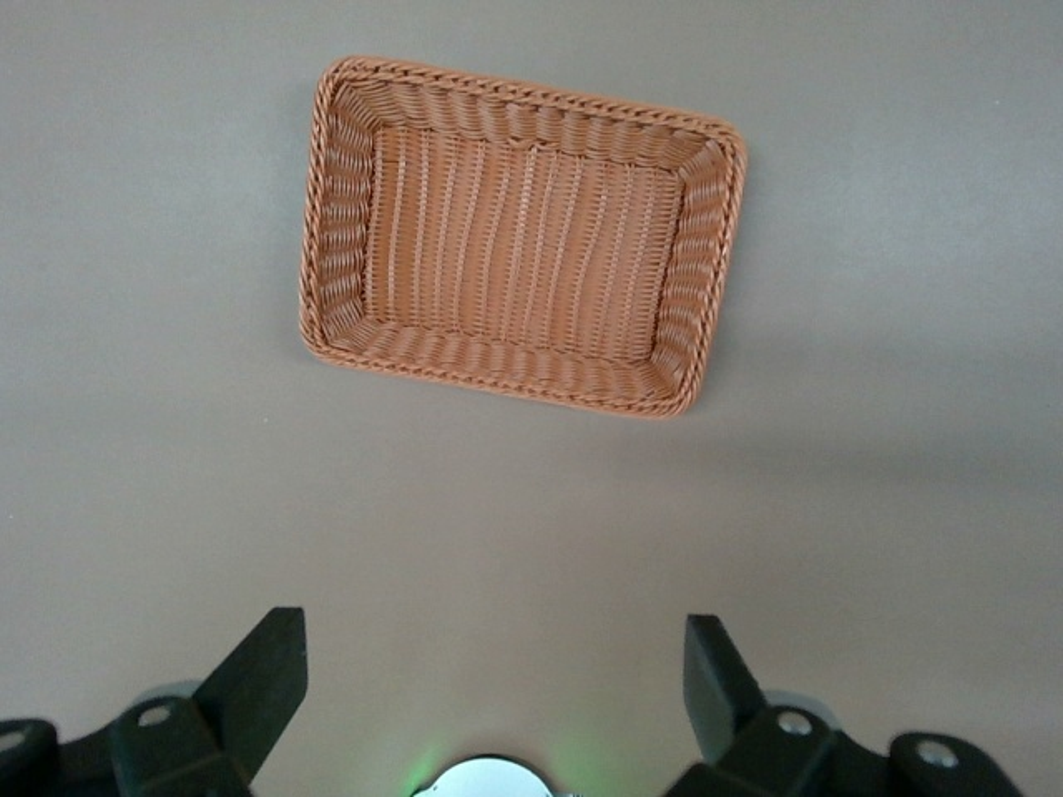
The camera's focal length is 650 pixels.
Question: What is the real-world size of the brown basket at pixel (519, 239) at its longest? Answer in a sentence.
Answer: The true length of the brown basket at pixel (519, 239), not its pixel size, is 34.4 cm.

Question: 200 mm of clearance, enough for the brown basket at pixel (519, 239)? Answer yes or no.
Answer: no

